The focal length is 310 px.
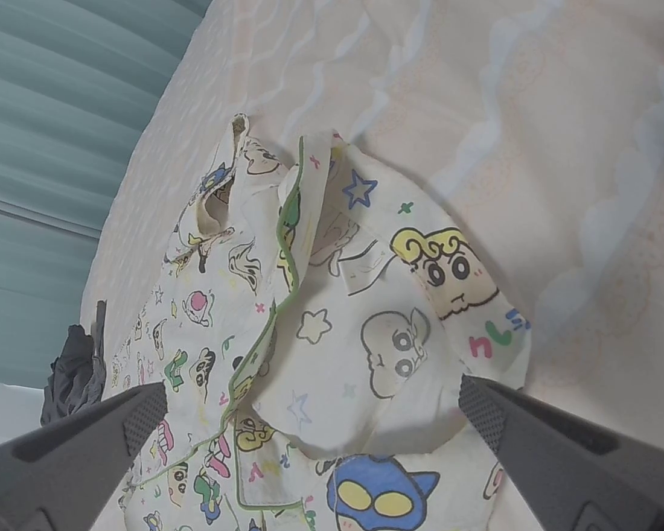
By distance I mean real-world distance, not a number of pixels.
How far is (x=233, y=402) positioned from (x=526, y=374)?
15.6cm

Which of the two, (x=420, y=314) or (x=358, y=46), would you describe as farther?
(x=358, y=46)

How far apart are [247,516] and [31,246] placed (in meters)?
1.890

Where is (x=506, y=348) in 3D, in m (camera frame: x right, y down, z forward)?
(0.064, 0.031, 0.107)

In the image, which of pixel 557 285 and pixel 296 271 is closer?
pixel 557 285

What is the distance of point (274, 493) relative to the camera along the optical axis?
0.140m

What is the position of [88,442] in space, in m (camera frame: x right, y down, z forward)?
(-0.051, 0.040, 0.051)

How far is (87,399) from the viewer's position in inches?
23.41

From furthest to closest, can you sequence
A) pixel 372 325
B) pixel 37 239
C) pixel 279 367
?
pixel 37 239 > pixel 279 367 > pixel 372 325

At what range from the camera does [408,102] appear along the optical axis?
0.167 m

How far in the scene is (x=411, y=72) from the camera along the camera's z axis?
0.165 metres

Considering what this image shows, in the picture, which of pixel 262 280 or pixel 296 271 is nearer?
pixel 296 271

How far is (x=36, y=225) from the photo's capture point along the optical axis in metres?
1.187

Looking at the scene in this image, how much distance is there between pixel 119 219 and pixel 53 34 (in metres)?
0.909

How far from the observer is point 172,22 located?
1002 millimetres

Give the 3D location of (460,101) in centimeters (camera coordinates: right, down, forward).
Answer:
(6.7, -8.2, 14.1)

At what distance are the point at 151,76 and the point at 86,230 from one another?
87.2cm

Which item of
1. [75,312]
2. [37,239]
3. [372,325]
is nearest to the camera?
[372,325]

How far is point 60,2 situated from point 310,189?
5.087 ft

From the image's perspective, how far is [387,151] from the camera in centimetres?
17.5

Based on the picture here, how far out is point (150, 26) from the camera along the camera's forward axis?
0.961 m

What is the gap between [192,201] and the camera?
0.925ft

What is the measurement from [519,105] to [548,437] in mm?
125
